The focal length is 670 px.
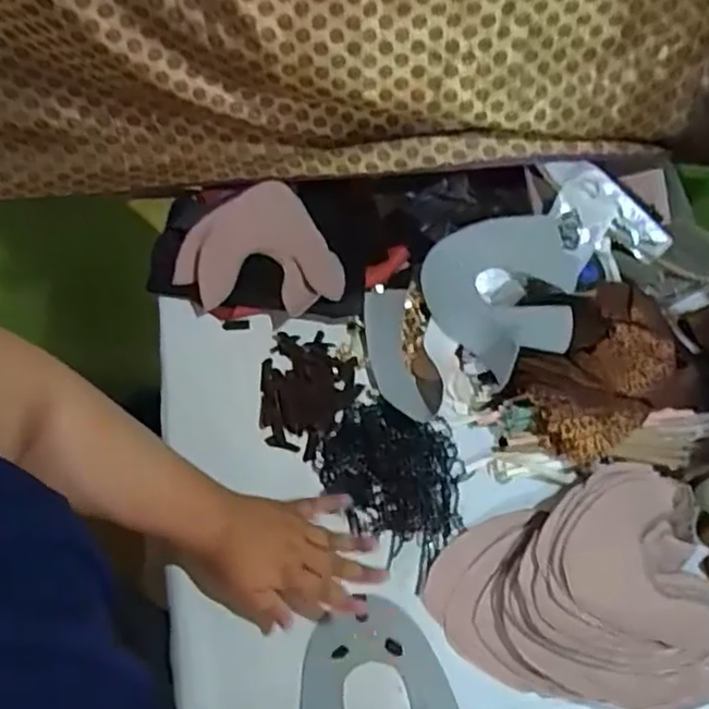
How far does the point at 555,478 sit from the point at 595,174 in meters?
0.388

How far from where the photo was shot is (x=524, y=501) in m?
0.742

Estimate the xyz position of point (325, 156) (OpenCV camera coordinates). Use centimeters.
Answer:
(-4.0, -24.6, 85.7)

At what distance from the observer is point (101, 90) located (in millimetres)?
797

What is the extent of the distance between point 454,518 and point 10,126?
2.255 feet

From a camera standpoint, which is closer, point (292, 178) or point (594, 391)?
point (594, 391)

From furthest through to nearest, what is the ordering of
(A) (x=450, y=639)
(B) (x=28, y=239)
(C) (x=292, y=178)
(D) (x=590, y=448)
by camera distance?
1. (B) (x=28, y=239)
2. (C) (x=292, y=178)
3. (D) (x=590, y=448)
4. (A) (x=450, y=639)

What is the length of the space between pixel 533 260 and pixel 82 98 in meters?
0.569

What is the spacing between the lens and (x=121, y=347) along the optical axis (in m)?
1.213

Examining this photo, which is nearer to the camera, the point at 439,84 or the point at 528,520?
the point at 528,520

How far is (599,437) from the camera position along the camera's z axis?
0.728m

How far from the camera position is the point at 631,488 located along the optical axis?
28.20 inches

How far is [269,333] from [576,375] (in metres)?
0.338

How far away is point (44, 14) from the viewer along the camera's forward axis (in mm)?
665

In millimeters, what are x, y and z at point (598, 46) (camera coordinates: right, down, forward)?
(265, -337, 785)

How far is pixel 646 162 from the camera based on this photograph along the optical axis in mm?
896

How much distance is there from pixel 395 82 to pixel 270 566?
53.6 cm

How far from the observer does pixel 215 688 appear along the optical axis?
59.8cm

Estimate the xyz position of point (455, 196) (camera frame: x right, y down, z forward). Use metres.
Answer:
(0.113, -0.180, 0.799)

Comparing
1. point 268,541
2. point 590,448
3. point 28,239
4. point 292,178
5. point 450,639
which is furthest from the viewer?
point 28,239

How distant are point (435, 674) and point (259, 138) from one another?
65.9 cm

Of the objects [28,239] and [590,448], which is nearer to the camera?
[590,448]

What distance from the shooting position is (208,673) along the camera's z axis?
0.602 m
